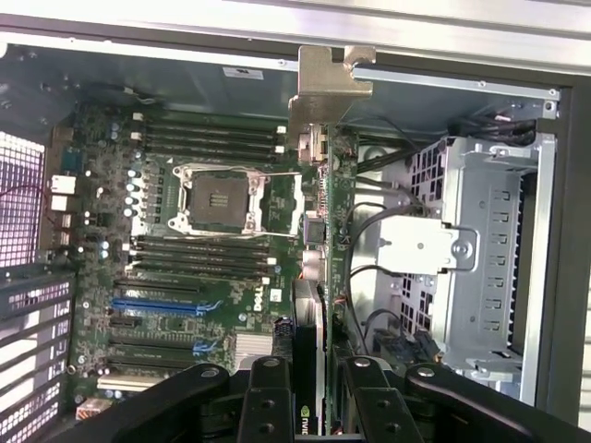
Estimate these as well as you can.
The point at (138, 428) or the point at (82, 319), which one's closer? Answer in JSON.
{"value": "point at (138, 428)"}
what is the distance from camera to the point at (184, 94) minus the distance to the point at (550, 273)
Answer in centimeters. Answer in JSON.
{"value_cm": 9.2}
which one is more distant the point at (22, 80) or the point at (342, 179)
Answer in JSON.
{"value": "point at (342, 179)"}
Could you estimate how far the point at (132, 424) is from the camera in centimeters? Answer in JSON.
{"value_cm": 7.7}
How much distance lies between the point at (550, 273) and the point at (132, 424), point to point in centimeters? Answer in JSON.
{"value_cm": 27.1}
